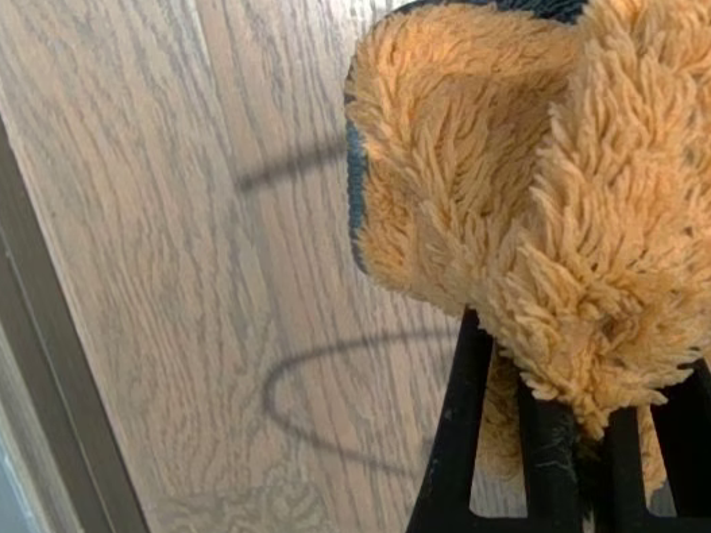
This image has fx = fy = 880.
Check if the point at (x=261, y=236) is closer to camera than the point at (x=462, y=105). no
Which is nearest the camera out of the point at (x=437, y=147) and the point at (x=340, y=472)? the point at (x=437, y=147)
The point at (x=162, y=460) and the point at (x=185, y=122): which one is nearer to the camera? the point at (x=185, y=122)
What distance is the point at (x=317, y=231) from the camera at (metres)? 0.527 metres
I need the actual distance from the point at (x=317, y=231) to the point at (x=437, y=147), not the on-screen one. Report lengths in metres. 0.416 metres
